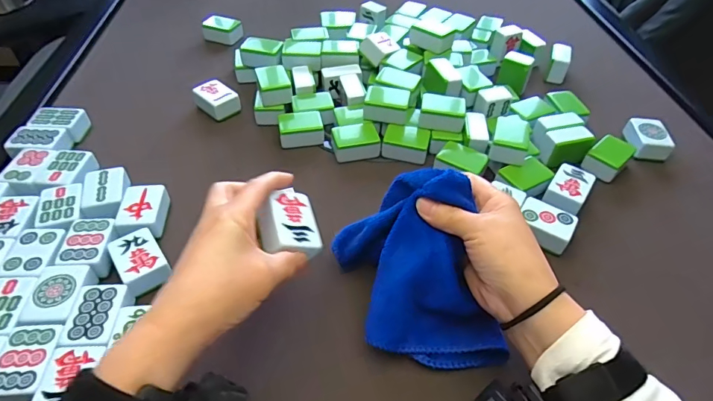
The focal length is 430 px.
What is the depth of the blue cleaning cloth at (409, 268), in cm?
34.2
